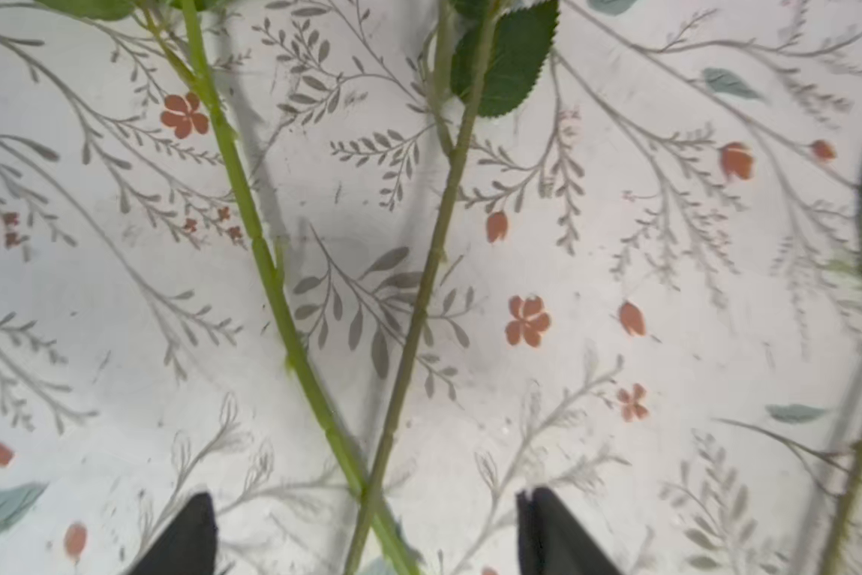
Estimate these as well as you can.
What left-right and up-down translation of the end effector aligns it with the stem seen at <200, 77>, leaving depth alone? Move 4.7 cm left and 5.9 cm up to align with the stem seen at <200, 77>.
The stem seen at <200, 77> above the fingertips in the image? Yes.
